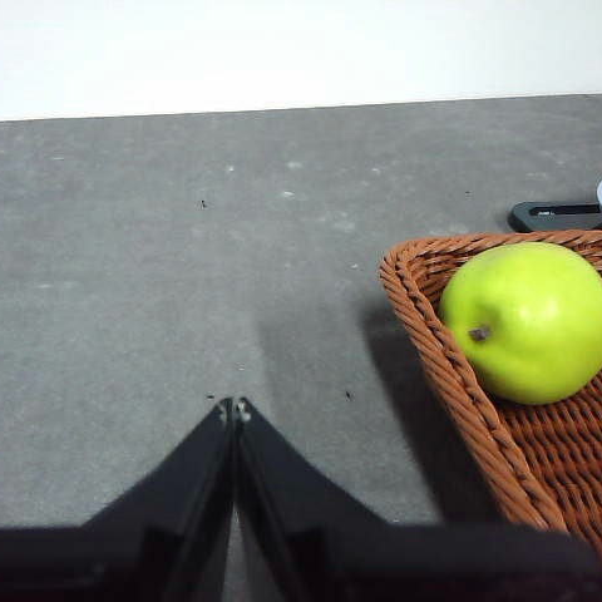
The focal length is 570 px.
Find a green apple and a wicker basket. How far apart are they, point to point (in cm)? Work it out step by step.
Green apple: pixel (529, 312), depth ≈ 23.4 cm
Wicker basket: pixel (552, 460), depth ≈ 24.8 cm
Difference across the image ≈ 6.6 cm
Depth difference = 24.8 - 23.4 = 1.4 cm
Straight-line distance = sqrt(difference across the image^2 + depth difference^2) = sqrt(6.6^2 + 1.4^2) = 6.7 cm
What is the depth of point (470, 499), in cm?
24.8
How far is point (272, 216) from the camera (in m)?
0.485
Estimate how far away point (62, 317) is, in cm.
36.9
